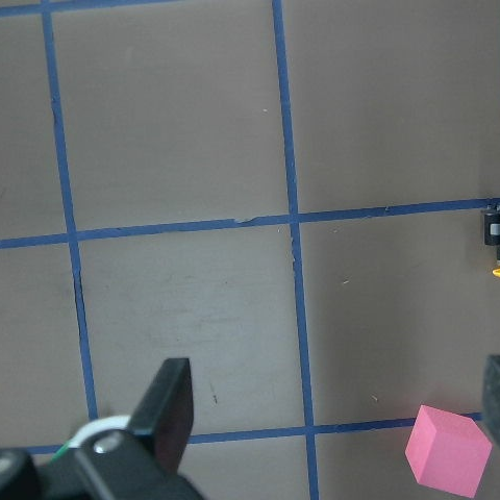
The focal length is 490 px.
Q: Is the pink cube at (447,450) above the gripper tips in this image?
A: no
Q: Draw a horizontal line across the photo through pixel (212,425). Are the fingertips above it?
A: yes
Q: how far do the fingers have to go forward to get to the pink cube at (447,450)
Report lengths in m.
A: 0.281
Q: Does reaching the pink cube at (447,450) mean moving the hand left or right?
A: right
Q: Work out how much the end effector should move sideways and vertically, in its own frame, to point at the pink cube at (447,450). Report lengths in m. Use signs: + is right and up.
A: (0.124, -0.221)
